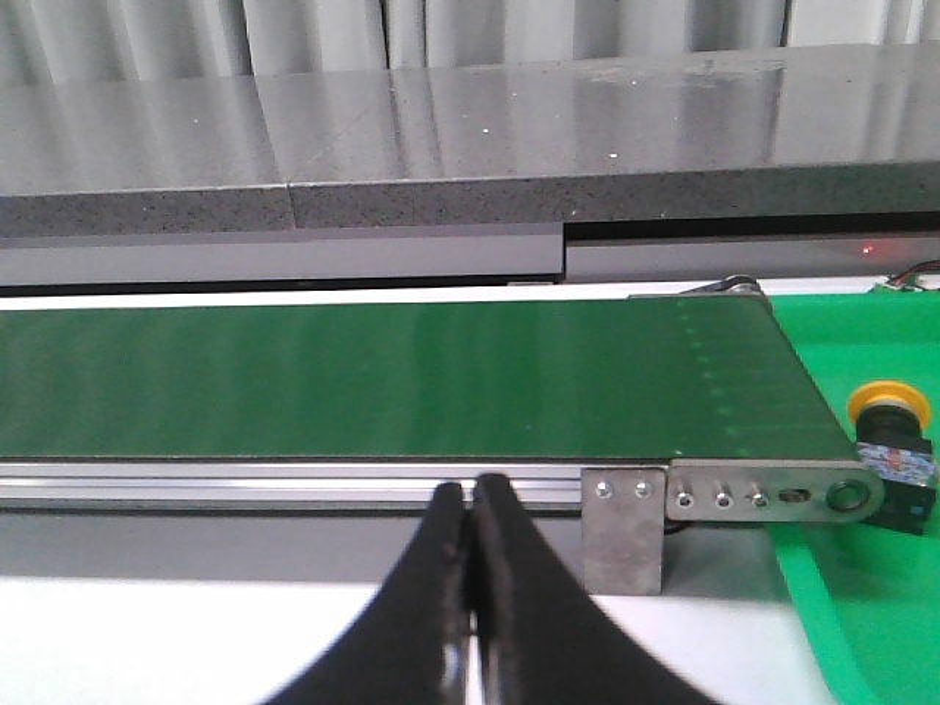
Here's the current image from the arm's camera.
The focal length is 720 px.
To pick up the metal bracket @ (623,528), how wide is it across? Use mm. 34 mm
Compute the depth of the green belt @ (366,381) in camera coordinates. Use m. 0.356 m
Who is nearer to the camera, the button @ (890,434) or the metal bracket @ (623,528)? The metal bracket
